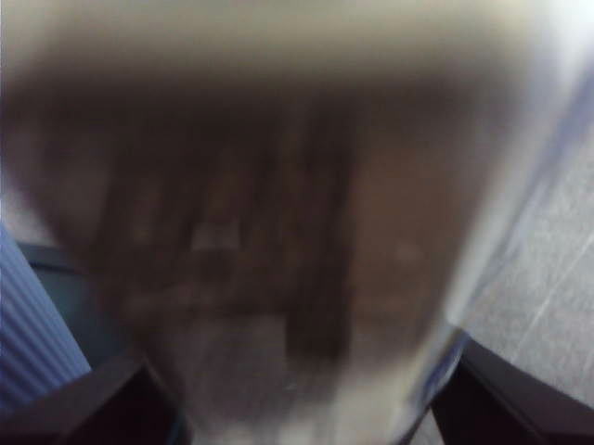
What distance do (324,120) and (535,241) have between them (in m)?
0.174

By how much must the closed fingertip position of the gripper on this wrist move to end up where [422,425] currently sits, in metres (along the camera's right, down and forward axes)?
(0.046, 0.051, 0.042)

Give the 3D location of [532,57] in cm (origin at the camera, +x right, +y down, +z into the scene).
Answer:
(6.5, -4.7, 12.1)

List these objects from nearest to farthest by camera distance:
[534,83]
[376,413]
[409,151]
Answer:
[376,413]
[409,151]
[534,83]

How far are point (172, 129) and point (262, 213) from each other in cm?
3.2

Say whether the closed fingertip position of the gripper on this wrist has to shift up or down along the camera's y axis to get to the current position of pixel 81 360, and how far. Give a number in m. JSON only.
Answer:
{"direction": "down", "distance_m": 0.021}

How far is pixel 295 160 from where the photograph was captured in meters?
0.105

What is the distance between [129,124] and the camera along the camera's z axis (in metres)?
0.110

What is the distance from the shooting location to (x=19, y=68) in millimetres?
110

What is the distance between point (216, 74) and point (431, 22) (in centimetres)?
5.4

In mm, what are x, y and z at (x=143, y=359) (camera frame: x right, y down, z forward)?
(-35, 30, 91)

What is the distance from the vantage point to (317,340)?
87 mm

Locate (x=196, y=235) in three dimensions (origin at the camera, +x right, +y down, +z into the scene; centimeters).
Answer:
(-2.9, 0.4, 11.1)

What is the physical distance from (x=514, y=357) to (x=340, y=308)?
12.6 centimetres

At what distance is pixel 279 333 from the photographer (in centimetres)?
9.0

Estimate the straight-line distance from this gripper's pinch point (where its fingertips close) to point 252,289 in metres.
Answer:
0.029

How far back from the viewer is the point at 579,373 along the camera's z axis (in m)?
0.177

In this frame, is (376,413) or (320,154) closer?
(376,413)

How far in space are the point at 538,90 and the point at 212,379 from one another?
0.168 m

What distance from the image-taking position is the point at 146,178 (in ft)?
0.371

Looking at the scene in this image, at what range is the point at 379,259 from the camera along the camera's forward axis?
100 millimetres

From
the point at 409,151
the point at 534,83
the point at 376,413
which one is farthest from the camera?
the point at 534,83

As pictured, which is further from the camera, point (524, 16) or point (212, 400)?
point (524, 16)

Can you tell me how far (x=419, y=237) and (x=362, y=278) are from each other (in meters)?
0.018

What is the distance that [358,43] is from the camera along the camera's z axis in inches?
3.95

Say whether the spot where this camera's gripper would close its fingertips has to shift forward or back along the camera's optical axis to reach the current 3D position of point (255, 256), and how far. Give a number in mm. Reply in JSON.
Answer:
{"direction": "back", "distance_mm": 19}
